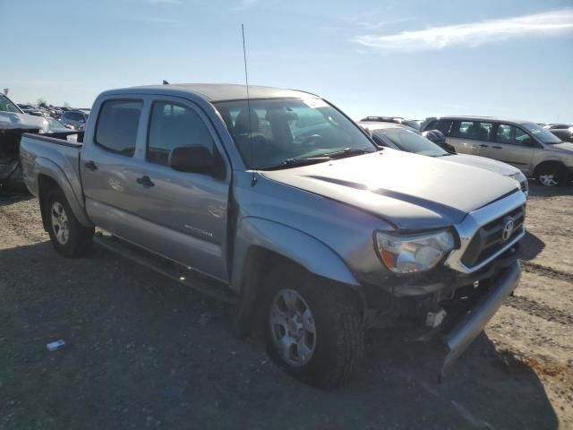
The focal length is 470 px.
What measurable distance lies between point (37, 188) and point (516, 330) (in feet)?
17.5

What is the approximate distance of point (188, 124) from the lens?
12.0 ft

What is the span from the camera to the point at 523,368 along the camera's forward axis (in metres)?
3.25

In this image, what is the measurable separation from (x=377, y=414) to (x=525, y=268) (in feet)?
10.6

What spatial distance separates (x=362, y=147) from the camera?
4008 mm

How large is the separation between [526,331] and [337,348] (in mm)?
1909

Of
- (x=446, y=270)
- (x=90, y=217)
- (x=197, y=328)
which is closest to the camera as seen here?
(x=446, y=270)

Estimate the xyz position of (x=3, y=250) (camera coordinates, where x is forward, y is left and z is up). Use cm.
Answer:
(577, 349, -44)

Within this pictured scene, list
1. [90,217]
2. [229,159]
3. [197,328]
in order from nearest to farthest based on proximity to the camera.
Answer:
[229,159], [197,328], [90,217]

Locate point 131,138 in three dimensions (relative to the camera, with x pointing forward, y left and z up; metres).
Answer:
(4.18, 1.39, 0.68)

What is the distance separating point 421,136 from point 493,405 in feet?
19.2

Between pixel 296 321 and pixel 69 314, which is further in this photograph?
pixel 69 314

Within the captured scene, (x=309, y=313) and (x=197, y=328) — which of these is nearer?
(x=309, y=313)

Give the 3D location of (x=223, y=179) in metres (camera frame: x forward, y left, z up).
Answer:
(3.25, 0.44, 0.25)

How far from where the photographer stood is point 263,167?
128 inches

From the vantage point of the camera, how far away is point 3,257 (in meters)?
5.51

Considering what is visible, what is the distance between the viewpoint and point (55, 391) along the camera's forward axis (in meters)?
3.01

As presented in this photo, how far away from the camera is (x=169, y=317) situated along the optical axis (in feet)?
13.3

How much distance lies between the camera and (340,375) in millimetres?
2846

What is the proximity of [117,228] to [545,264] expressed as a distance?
467 centimetres

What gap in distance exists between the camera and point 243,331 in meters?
3.24

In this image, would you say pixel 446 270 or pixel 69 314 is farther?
pixel 69 314

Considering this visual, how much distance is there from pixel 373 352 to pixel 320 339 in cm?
81
